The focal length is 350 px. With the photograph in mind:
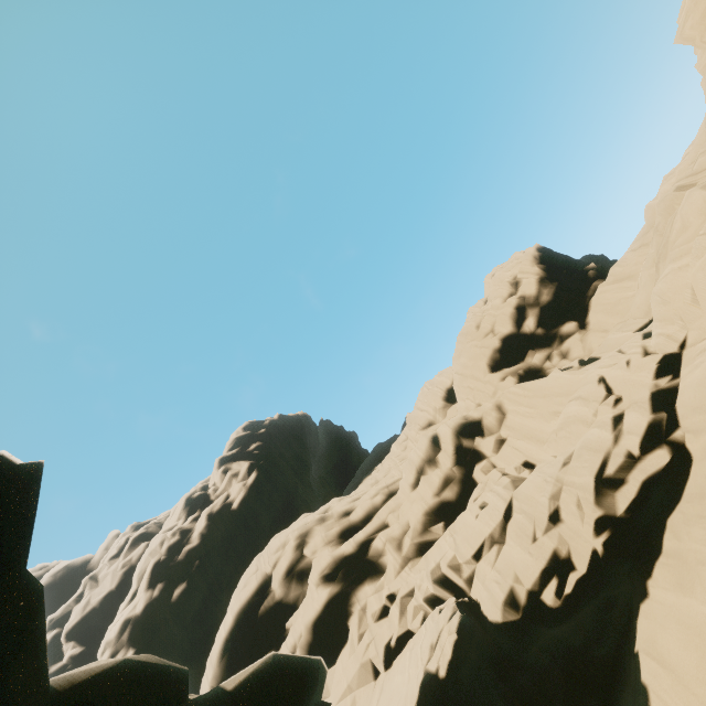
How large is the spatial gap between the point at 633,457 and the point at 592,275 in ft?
61.3

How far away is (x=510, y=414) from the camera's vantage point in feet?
68.2

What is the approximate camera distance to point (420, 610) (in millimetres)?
17672

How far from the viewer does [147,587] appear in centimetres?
4156

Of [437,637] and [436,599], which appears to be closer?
[437,637]

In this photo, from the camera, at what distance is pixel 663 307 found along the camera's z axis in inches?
512

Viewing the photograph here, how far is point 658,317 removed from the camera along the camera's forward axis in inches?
515

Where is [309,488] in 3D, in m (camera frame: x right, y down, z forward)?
(-6.65, 20.62, 53.88)

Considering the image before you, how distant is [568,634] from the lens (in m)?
13.6

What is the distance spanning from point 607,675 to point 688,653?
7705 mm

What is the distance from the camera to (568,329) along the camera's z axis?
78.1 ft

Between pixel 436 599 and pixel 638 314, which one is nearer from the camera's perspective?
pixel 436 599

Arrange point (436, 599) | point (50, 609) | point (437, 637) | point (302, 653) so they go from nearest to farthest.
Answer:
point (437, 637) < point (436, 599) < point (302, 653) < point (50, 609)

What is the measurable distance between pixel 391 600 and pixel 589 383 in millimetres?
15469

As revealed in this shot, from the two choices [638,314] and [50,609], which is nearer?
[638,314]

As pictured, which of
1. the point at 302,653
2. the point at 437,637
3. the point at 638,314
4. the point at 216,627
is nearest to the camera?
the point at 437,637

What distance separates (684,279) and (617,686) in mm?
15639

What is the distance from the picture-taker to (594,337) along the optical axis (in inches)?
860

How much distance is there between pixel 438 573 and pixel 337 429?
2115 inches

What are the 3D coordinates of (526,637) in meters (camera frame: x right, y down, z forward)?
(6.49, 10.61, 13.18)

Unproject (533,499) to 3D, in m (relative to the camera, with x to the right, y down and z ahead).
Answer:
(7.39, 5.99, 14.47)

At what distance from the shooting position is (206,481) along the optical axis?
5747 cm

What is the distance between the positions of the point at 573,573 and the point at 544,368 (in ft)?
43.5
